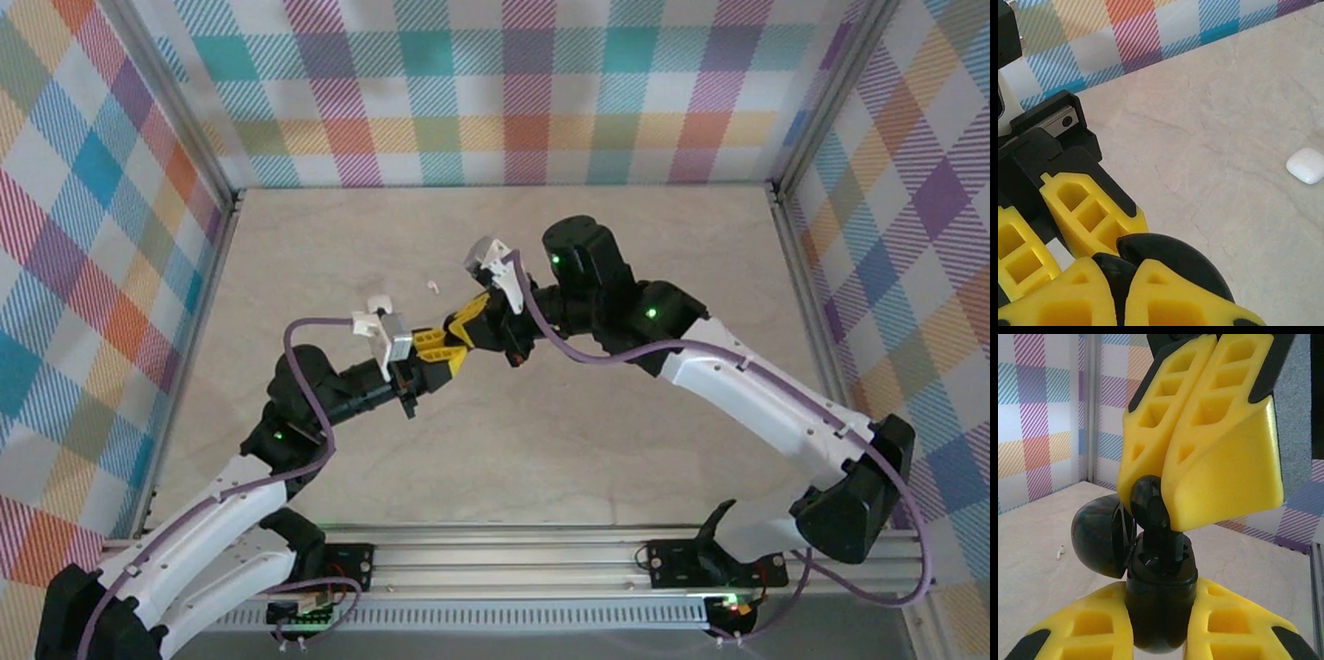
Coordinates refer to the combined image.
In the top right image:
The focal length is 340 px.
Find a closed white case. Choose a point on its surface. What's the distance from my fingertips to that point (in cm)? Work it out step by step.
Where the fingertips would meet: at (1120, 283), depth: about 9.3 cm
Closed white case: at (1308, 166), depth: about 42.4 cm
Ahead = object depth - fingertip depth = 42.4 - 9.3 = 33.1 cm
Right of the fingertips: about 24.2 cm
Down from the fingertips: about -2.1 cm
Distance = sqrt(ahead^2 + right^2 + down^2) = sqrt(33.1^2 + 24.2^2 + (-2.1)^2) = 41.1 cm
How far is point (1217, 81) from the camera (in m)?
0.584
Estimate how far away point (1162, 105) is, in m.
0.581
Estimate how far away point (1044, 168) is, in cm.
13.7
